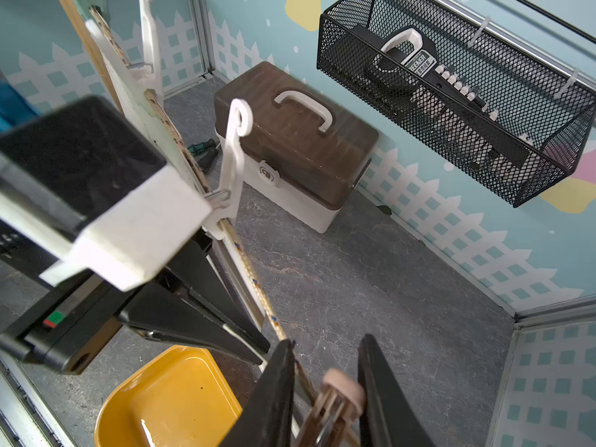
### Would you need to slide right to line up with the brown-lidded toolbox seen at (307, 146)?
no

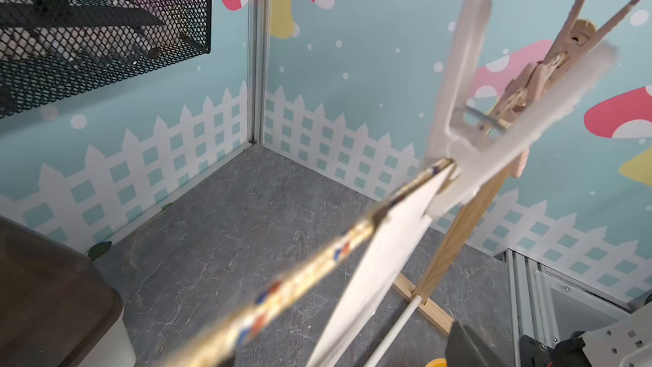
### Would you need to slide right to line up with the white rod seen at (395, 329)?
yes

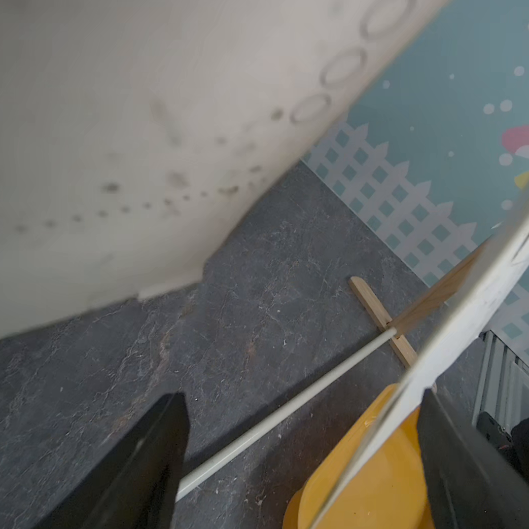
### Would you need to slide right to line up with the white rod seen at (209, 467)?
no

